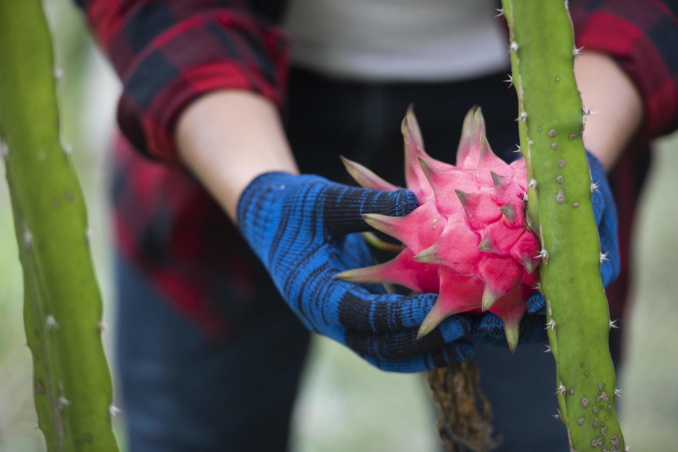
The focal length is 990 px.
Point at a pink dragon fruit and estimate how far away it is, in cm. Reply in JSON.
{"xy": [457, 229], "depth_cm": 59.9}
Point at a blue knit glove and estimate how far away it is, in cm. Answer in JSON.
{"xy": [327, 250], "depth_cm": 69.7}
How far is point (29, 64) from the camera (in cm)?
62.7
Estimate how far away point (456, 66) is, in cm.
97.1
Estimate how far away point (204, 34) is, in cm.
83.7
